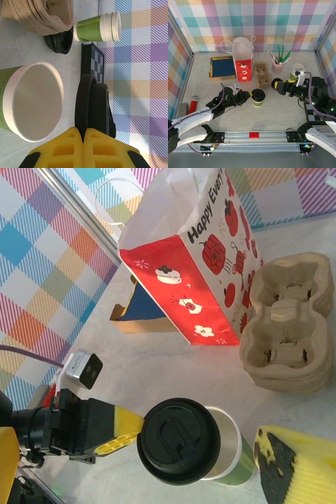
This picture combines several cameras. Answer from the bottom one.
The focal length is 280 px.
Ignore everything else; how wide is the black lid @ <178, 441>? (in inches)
about 3.3 in
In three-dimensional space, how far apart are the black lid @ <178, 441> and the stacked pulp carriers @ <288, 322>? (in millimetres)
about 238 mm
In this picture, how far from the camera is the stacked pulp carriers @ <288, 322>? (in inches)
about 15.0 in
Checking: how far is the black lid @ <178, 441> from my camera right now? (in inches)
about 10.8 in
